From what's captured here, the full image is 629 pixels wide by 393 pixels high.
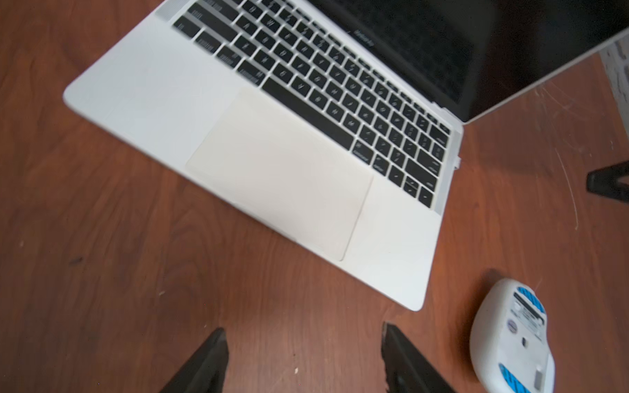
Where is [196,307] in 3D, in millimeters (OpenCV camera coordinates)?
(-80, 70, 155)

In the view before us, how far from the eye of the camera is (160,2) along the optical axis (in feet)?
0.64

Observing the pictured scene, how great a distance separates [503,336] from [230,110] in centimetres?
29.5

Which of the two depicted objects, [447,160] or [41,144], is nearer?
[41,144]

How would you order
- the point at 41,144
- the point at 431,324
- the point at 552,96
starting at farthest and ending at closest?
the point at 552,96
the point at 431,324
the point at 41,144

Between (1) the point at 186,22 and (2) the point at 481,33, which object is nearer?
(1) the point at 186,22

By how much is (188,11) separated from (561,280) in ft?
1.59

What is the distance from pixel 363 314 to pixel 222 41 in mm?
248

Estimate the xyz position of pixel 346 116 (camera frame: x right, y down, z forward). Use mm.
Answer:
(30, -73, 228)

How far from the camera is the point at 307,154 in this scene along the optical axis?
0.670 ft

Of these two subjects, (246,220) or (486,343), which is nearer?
(246,220)

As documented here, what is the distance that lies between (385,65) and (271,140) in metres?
0.16

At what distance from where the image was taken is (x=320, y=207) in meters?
0.20

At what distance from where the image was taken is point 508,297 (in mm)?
225

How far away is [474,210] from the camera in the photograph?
0.879 feet

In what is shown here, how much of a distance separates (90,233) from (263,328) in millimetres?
127

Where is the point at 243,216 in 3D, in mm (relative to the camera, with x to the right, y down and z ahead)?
(-55, 14, 179)

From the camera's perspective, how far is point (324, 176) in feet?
0.67

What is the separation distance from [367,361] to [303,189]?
13.9cm

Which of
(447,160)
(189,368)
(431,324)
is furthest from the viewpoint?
(447,160)

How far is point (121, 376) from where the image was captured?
134 millimetres

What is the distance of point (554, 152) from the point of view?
13.99 inches

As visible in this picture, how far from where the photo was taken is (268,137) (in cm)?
19.6
